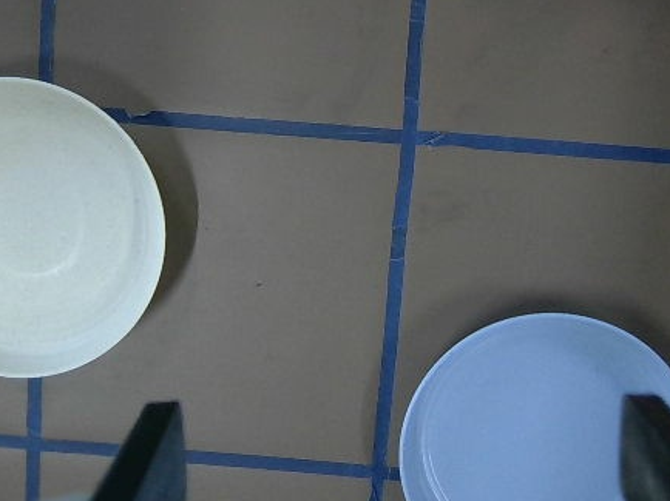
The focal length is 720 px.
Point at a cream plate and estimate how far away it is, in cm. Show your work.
Pixel: (16, 225)
Edge pixels: (13, 77), (13, 376)
Span in pixels = 376 - 77 = 299 px
True span ≈ 20.3 cm
Distance from the camera = focal length · true span / span in pixels = 720 · 20.3 / 299 = 48.9 cm
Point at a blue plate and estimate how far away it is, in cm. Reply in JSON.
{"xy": [551, 421], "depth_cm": 49.9}
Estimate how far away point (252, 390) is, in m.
0.505
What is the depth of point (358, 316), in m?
0.497
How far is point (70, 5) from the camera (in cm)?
47.9
